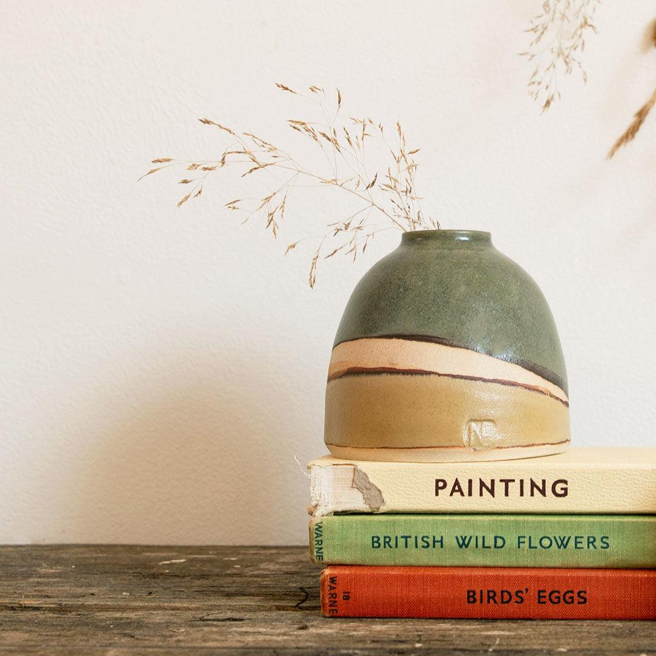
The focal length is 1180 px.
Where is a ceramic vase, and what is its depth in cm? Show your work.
Location: (446, 358)
Edge pixels: (330, 368), (561, 350)
Apparent size = √((561 − 330)² + (368 − 350)²) = 232 px
Physical size ≈ 8.6 cm
Distance = focal length × physical size ÷ apparent size = 1180 × 8.6 ÷ 232 = 43.7 cm
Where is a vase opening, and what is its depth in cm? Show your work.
Location: (448, 237)
Edge pixels: (401, 236), (491, 238)
Apparent size = √((491 − 401)² + (238 − 236)²) = 90 px
Physical size ≈ 3.5 cm
Distance = focal length × physical size ÷ apparent size = 1180 × 3.5 ÷ 90 = 45.9 cm
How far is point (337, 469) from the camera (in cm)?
43.0
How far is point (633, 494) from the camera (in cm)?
42.6
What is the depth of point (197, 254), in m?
0.567
